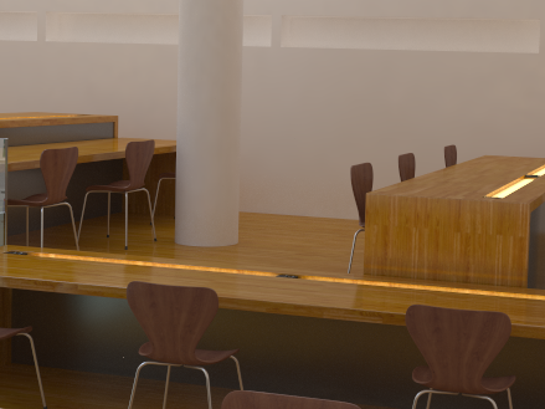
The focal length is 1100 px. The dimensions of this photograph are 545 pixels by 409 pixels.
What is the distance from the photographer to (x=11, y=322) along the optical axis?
5.78 m

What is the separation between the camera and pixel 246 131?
9219 millimetres

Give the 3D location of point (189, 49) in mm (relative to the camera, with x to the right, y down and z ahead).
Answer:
(-542, -1019, 7264)

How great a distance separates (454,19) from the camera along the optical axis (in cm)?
869

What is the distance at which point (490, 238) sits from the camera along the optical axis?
16.1 ft

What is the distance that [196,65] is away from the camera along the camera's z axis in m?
7.25

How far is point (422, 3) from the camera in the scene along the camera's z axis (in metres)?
8.58

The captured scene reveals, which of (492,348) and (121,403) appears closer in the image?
(492,348)

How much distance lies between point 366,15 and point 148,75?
6.56ft

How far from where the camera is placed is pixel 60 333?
224 inches

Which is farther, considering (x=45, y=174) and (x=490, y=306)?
(x=45, y=174)

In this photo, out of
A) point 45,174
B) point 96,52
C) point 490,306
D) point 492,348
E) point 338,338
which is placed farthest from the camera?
point 96,52

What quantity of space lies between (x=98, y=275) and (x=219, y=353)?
2.50ft

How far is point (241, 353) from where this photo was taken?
534 centimetres

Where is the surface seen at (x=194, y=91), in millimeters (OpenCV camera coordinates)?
(-509, -742, 7272)

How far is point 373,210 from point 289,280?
1.70ft

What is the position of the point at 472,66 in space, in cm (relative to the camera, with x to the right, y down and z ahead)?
(156, -108, 849)

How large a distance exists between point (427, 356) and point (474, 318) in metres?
0.24

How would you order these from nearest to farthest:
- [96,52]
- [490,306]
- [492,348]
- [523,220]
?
[492,348]
[490,306]
[523,220]
[96,52]

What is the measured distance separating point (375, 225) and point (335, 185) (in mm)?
3898

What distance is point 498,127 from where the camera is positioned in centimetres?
846

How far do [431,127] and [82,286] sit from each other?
4498mm

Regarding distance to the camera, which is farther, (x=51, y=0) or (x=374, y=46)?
(x=51, y=0)
